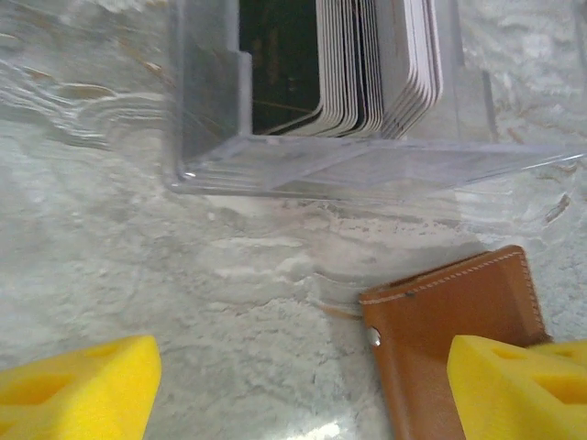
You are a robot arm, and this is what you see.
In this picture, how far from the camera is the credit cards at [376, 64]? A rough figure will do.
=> 9cm
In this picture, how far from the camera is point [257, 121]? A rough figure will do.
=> 9cm
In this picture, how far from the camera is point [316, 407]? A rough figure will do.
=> 13cm
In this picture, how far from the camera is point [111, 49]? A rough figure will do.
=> 12cm
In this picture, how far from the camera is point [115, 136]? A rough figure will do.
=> 12cm
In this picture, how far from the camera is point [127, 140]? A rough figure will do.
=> 12cm
